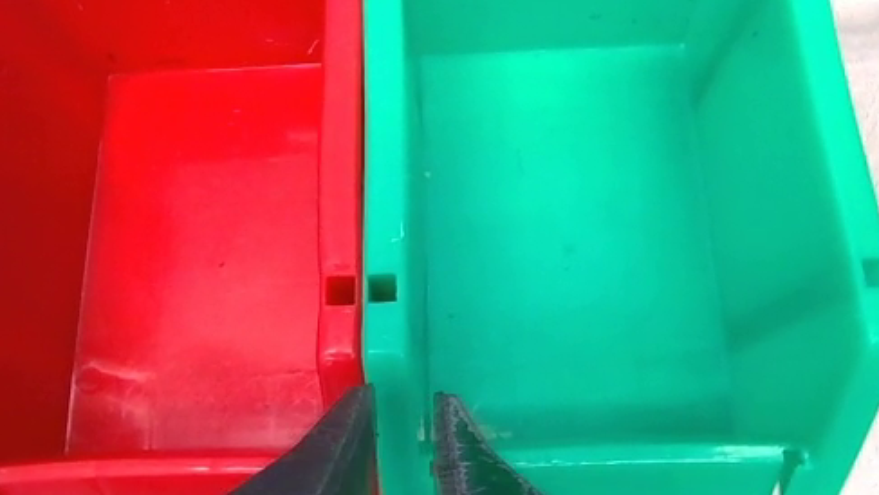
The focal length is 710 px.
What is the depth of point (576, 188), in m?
0.249
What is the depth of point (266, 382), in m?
0.235
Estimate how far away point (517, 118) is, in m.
0.258
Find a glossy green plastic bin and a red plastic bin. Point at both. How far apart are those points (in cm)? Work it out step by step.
Glossy green plastic bin: at (629, 250), depth ≈ 24.2 cm
Red plastic bin: at (114, 268), depth ≈ 24.9 cm
Difference across the image ≈ 18.1 cm
Depth difference = 24.9 - 24.2 = 0.7 cm
Distance = √(difference across the image² + depth difference²) = √(18.1² + 0.7²) = 18.1 cm
